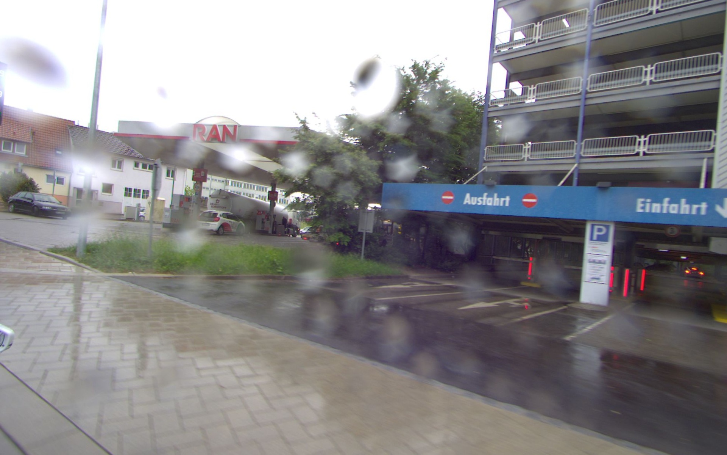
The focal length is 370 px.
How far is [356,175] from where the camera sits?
14151 mm

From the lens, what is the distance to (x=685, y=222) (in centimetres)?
1050

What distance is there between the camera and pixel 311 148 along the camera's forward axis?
1338 centimetres

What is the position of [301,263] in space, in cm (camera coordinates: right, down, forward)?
(-199, 76, 1161)

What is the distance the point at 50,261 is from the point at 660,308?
62.0 ft

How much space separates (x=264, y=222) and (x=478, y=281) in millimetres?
21423

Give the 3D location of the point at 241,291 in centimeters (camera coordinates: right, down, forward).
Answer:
(-325, 135, 978)

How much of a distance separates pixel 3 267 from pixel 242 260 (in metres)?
4.51

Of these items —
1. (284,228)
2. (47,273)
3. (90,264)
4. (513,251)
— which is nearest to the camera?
(47,273)

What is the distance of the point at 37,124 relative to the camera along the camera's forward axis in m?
40.5

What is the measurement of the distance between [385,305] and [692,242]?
1452cm

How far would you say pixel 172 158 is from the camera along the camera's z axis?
82.1ft

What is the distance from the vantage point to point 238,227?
24.5 meters

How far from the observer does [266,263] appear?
410 inches

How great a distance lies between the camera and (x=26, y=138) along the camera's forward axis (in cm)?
3824

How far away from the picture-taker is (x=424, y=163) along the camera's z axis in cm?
1927

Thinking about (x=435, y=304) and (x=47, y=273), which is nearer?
(x=47, y=273)

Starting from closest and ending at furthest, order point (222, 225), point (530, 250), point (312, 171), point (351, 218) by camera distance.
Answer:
point (312, 171) < point (351, 218) < point (222, 225) < point (530, 250)

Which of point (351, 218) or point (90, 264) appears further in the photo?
point (351, 218)

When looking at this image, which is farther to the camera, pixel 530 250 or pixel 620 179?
pixel 530 250

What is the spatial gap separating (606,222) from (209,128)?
58.0 ft

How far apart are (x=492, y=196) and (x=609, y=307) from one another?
190 inches

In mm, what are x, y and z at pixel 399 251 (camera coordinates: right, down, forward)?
(1612, 608, 17640)
